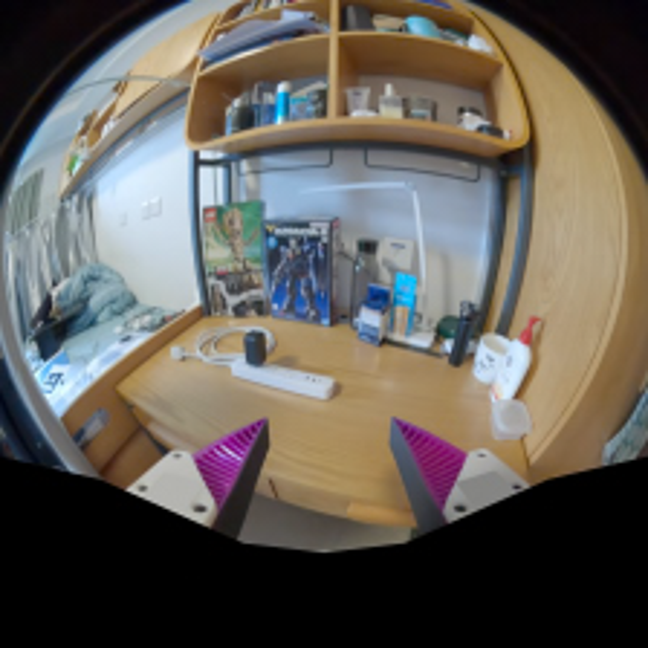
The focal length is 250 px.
I want to know how far the wooden desk seen at x=334, y=435 is from the camera. I need it in millimeters. Format: JSON
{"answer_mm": 402}
Does the photo show a white power strip? Format: JSON
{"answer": true}
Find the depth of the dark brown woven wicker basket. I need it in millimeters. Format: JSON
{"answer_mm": null}
